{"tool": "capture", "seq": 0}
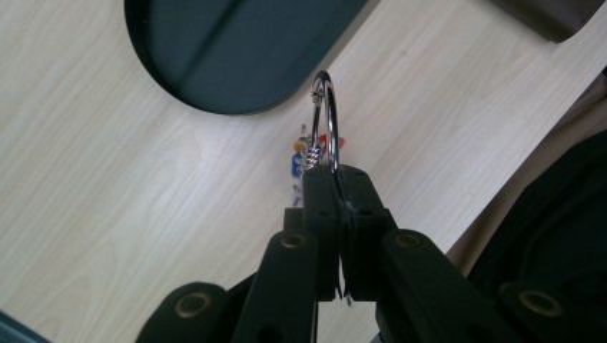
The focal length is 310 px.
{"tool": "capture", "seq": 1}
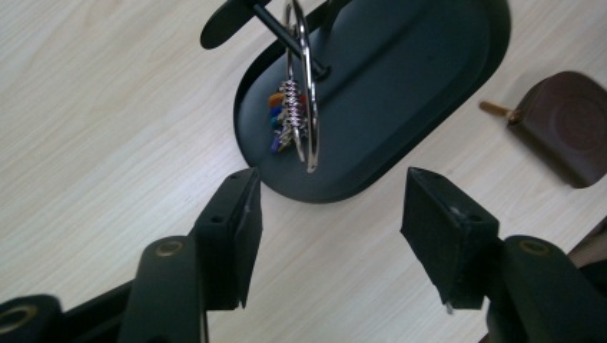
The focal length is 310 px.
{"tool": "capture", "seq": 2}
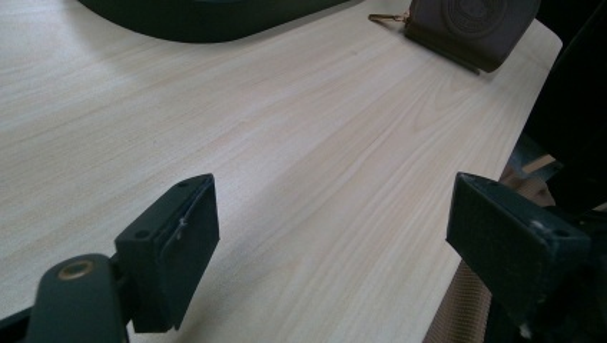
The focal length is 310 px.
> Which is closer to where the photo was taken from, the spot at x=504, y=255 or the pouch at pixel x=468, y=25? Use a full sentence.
Looking at the spot at x=504, y=255 and the pouch at pixel x=468, y=25, the camera sits closer to the spot at x=504, y=255.
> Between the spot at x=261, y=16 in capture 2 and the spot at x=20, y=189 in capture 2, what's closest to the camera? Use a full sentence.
Depth-wise, of the spot at x=261, y=16 in capture 2 and the spot at x=20, y=189 in capture 2, the nearer is the spot at x=20, y=189 in capture 2.
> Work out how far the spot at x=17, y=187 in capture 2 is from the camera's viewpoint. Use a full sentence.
From the lens, the spot at x=17, y=187 in capture 2 is about 12.3 cm away.
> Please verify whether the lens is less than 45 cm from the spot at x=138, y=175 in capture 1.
yes
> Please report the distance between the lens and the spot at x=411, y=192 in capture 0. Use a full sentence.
The scene depth at the spot at x=411, y=192 in capture 0 is 28.4 cm.
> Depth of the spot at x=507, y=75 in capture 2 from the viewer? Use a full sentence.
Seen from the camera, the spot at x=507, y=75 in capture 2 lies at a depth of 33.7 cm.
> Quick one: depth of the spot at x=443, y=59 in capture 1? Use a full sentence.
From where the picture was taken, the spot at x=443, y=59 in capture 1 is about 31.5 cm away.
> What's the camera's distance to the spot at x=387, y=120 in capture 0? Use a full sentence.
Measured from the camera, the spot at x=387, y=120 in capture 0 is 27.5 cm away.
